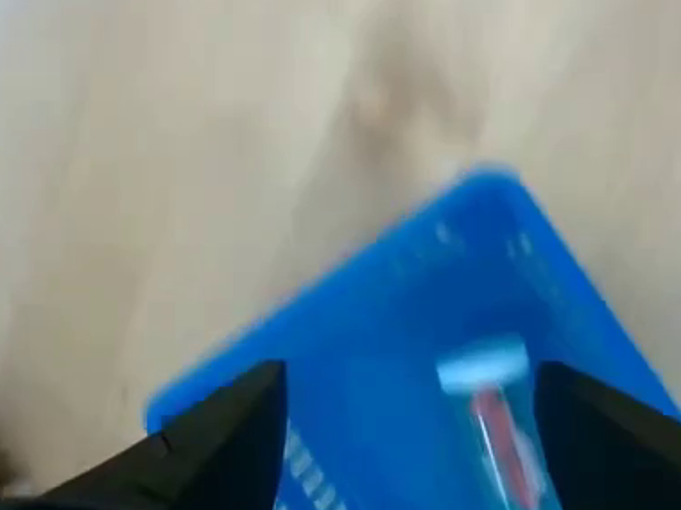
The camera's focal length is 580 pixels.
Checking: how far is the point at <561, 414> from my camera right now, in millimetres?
92
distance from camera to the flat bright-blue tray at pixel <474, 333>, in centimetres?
20.2
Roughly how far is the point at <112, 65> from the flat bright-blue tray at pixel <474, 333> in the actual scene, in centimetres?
16.5
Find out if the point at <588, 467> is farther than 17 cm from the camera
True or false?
False.
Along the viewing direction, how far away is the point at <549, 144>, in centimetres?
19.5
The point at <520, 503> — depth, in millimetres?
202
